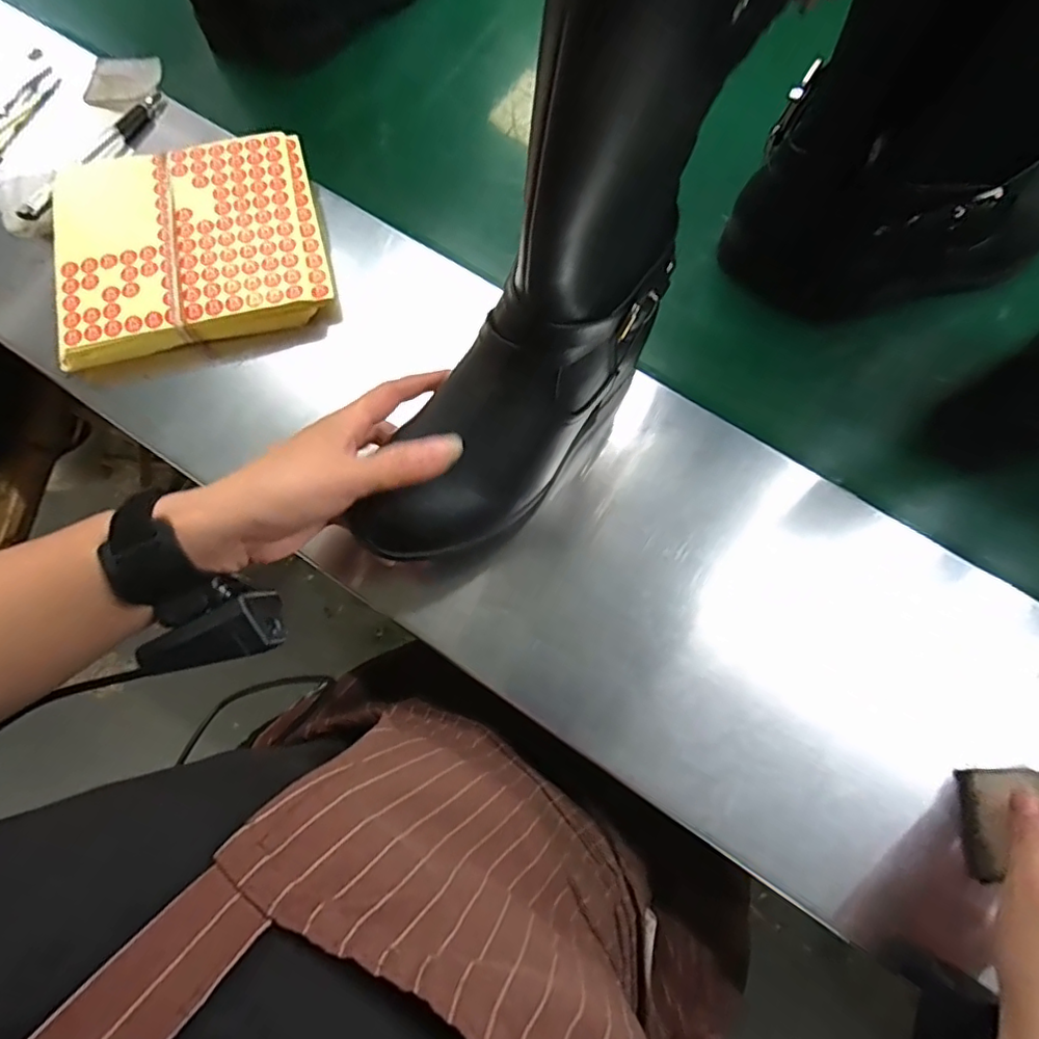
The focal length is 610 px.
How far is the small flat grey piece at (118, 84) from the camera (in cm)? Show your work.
Edge pixels: (88, 84), (160, 84)
Actual size ≈ 6.1 cm
Apparent size = 160 - 88 = 72 px
Distance from the camera = focal length · actual size / apparent size = 610 · 6.1 / 72 = 51.7 cm
